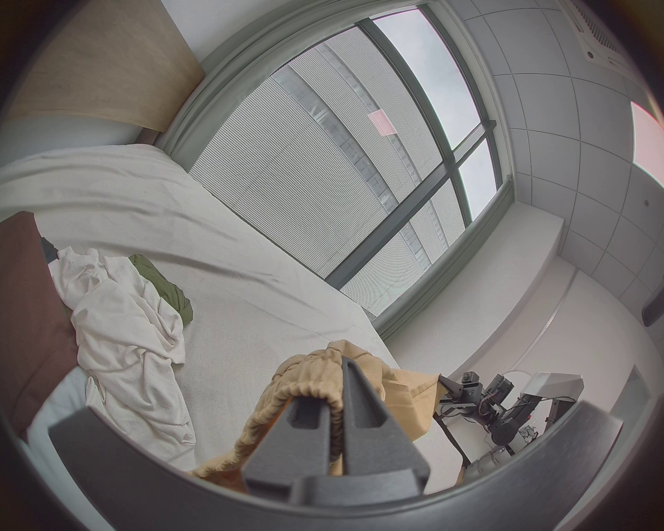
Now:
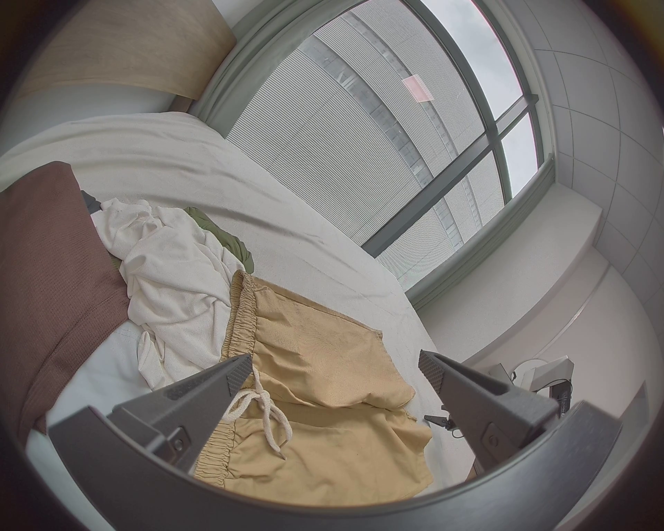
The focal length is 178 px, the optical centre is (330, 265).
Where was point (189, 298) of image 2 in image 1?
[122, 350]
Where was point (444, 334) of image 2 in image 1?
[416, 358]
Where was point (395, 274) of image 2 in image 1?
[363, 302]
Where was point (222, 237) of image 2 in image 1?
[160, 287]
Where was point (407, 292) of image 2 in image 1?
[375, 320]
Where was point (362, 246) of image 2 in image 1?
[329, 275]
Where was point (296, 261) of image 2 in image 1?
[242, 304]
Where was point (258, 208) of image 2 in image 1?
[208, 249]
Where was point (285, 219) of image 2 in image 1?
[237, 259]
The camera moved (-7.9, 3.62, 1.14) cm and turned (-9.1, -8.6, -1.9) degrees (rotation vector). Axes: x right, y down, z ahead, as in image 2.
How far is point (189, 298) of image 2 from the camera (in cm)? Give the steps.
In image 1: (122, 350)
Lens distortion: too large to triangulate
Depth ≈ 16.3 cm
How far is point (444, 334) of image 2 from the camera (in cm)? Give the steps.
In image 1: (416, 358)
Lens distortion: too large to triangulate
Depth ≈ 161.5 cm
